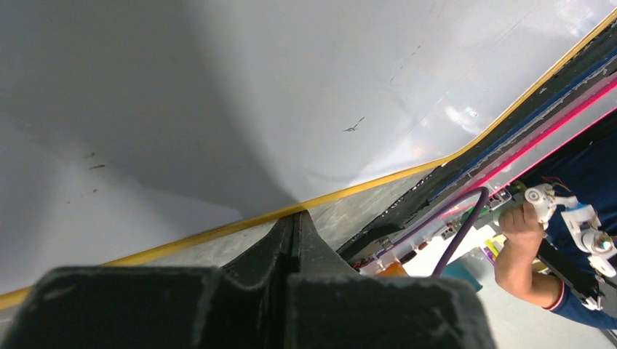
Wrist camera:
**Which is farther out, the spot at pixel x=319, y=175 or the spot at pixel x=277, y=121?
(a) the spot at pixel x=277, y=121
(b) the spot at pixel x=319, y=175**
b

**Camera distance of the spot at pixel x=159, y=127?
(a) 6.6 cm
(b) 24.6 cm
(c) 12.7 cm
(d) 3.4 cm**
a

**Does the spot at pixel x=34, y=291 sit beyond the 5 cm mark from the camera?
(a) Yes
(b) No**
b

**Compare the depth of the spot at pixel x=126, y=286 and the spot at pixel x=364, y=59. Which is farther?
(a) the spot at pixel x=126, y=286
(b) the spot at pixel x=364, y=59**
b

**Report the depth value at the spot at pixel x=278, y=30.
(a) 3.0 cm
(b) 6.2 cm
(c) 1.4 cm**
b

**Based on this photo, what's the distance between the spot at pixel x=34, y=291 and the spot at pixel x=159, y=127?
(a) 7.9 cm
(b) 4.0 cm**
b

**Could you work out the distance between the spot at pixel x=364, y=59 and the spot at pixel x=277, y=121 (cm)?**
2.9 cm

